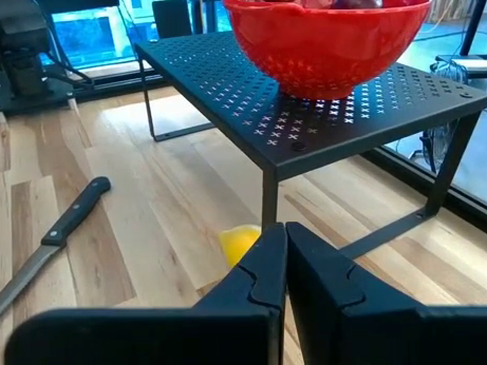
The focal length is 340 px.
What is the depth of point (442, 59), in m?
3.181
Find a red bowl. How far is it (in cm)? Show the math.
Pixel: (321, 49)
Edge pixels: (239, 42), (410, 42)
Size in pixels = 410 - 239 = 171 px
Actual size ≈ 11.5 cm
Distance = focal length * actual size / size in pixels = 340 * 11.5 / 171 = 22.9 cm
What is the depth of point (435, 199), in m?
0.356
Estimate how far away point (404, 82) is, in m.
0.309
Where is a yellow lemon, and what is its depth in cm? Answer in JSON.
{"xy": [240, 237], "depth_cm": 29.0}
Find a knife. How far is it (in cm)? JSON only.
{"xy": [54, 242], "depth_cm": 31.8}
